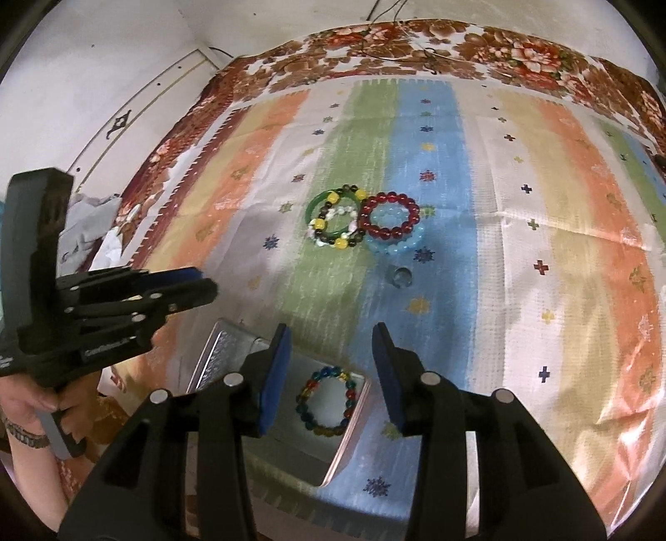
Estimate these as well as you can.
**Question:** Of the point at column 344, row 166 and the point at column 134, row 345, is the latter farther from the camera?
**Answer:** no

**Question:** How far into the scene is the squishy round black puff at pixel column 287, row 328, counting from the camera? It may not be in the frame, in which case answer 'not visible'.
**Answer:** not visible

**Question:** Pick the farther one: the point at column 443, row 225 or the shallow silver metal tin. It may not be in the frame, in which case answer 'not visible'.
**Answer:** the point at column 443, row 225

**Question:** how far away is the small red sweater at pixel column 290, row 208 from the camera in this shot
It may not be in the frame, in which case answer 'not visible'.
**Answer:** not visible

